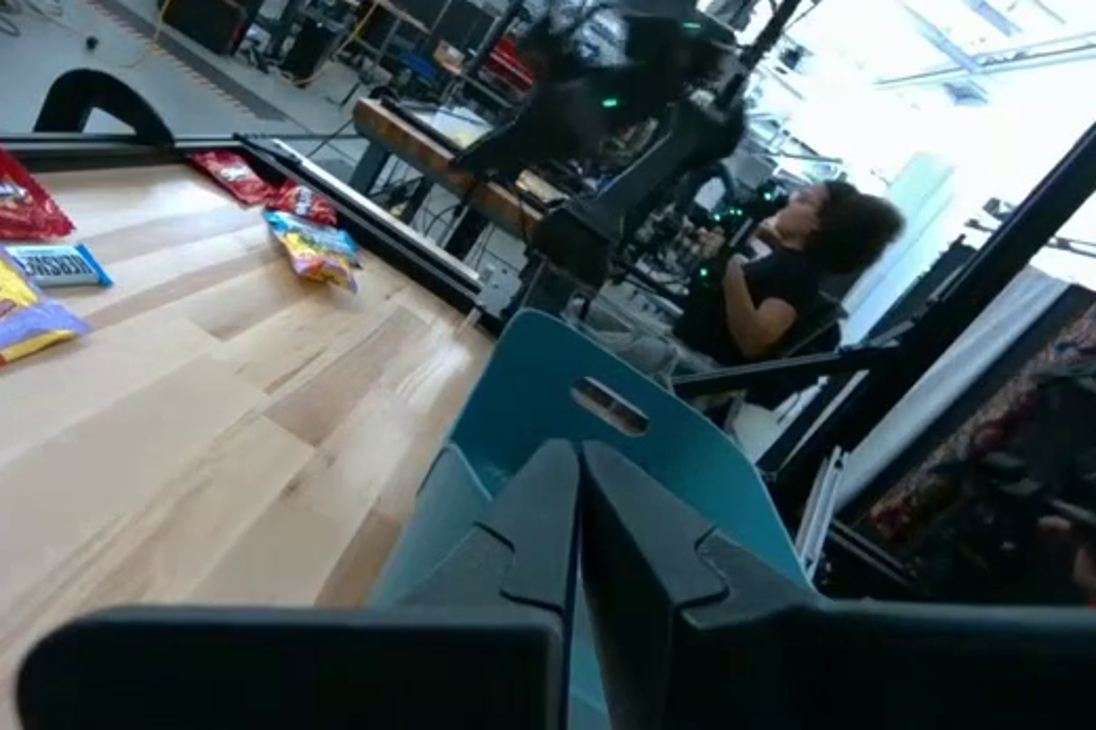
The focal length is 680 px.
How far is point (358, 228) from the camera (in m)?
0.757
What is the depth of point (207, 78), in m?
4.455
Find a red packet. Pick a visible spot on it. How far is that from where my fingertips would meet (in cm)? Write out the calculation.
Where the fingertips would meet: at (582, 476), depth ≈ 11.0 cm
Red packet: at (228, 169), depth ≈ 67.8 cm
Forward = object depth - fingertip depth = 67.8 - 11.0 = 56.8 cm
Right of the fingertips ≈ -30.1 cm
Down from the fingertips ≈ -20.7 cm
Straight-line distance = √(forward² + right² + down²) = √(56.8² + (-30.1)² + (-20.7)²) = 67.5 cm
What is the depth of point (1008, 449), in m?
2.466
